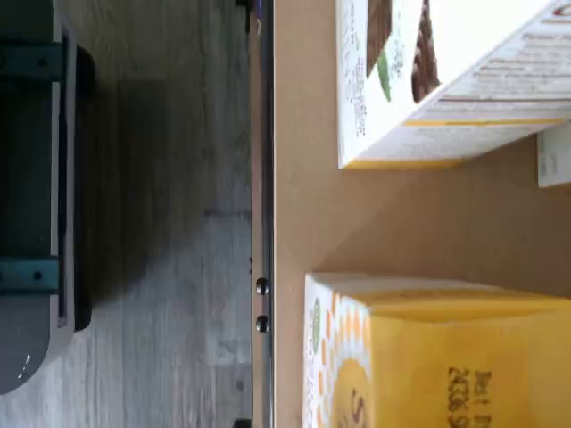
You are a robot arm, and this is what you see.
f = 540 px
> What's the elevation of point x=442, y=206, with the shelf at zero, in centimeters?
0.0 cm
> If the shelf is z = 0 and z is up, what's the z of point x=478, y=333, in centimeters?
13.7 cm
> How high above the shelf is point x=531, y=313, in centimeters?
13.4 cm
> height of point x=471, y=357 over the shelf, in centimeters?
13.7 cm
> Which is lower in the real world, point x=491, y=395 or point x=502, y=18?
Point x=491, y=395
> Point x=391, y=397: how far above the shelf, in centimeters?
13.6 cm
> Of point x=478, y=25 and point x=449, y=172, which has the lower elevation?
Point x=449, y=172
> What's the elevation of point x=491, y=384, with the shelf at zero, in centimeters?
13.7 cm
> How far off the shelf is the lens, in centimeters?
24.4 cm
